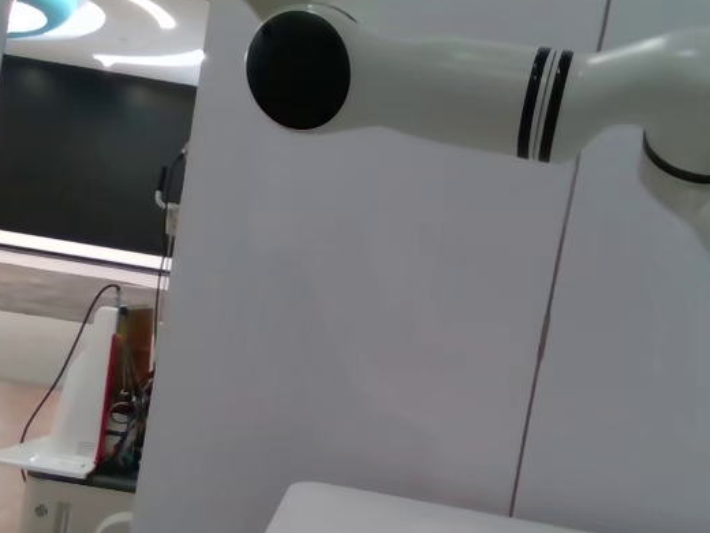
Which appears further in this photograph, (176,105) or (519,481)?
(176,105)

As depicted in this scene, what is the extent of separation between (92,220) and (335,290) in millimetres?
4063

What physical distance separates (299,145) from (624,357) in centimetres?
35.0

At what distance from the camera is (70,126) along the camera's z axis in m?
4.51

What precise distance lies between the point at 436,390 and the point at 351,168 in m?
0.22

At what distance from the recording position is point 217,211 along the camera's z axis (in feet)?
2.46

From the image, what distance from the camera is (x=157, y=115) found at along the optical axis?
14.707 feet

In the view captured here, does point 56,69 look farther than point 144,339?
Yes

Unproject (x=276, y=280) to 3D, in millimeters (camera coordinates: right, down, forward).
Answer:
(-71, 13, 752)

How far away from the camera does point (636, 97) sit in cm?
38.5

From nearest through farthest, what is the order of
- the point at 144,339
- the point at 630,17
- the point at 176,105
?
1. the point at 630,17
2. the point at 144,339
3. the point at 176,105

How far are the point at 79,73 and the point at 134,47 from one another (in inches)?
24.45

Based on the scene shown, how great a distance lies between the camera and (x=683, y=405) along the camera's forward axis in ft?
2.45

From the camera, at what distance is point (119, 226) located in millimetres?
4552

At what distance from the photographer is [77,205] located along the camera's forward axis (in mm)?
4553

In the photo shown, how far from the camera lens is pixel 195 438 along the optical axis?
76.8cm

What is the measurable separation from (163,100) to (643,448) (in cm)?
407.5

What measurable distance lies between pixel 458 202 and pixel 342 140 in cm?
11.8

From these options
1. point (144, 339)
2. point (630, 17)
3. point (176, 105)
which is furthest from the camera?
point (176, 105)

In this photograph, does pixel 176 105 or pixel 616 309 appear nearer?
pixel 616 309

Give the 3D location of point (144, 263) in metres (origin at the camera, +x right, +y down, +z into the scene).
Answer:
(-1.144, -0.018, 4.557)

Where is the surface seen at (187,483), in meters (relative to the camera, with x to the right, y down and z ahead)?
(-0.154, 0.200, 0.772)

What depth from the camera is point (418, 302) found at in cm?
74.7
